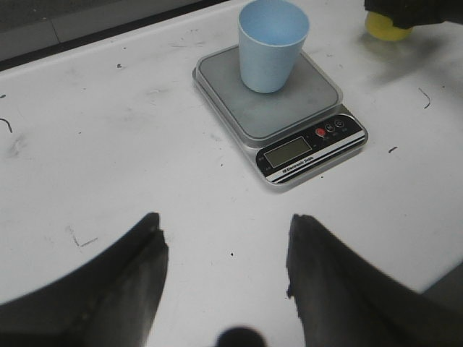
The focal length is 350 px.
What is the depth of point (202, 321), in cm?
32.4
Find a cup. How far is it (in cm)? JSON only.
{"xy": [273, 25], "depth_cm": 40.9}
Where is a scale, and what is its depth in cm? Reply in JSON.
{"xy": [294, 131], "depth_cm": 41.7}
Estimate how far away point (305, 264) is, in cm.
10.6
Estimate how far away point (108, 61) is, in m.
0.49
